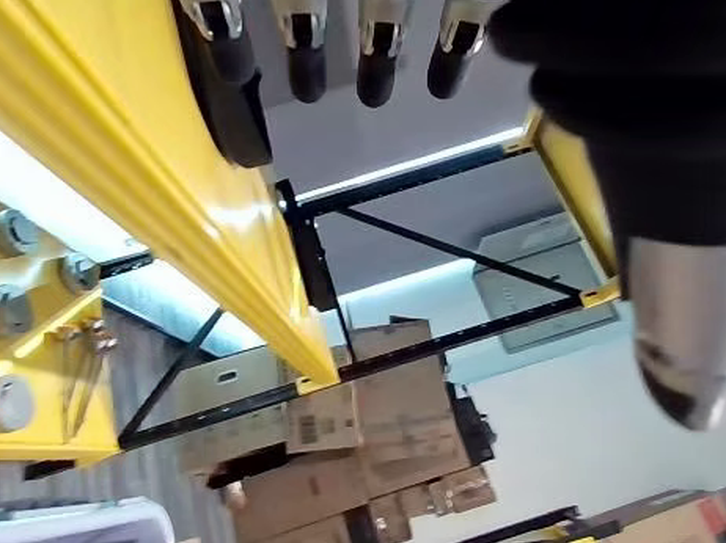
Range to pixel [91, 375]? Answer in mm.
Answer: 978 mm or so.
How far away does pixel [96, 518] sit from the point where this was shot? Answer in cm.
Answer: 46.3 cm, roughly.
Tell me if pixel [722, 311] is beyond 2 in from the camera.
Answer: yes
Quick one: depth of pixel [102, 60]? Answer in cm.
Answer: It's about 24.4 cm away.
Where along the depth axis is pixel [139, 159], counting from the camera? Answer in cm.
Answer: That's 27.7 cm.
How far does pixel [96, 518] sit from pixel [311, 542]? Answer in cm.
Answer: About 165.8 cm, straight-line.
